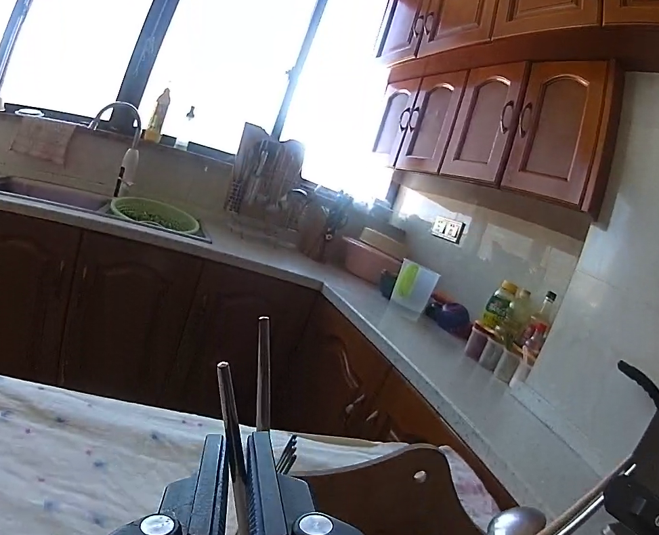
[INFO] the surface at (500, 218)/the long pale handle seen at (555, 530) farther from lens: the surface at (500, 218)
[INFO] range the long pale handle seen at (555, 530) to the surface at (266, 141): 146.2 centimeters
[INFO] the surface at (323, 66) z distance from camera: 186.0 centimeters
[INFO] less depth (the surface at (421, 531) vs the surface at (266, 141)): the surface at (421, 531)
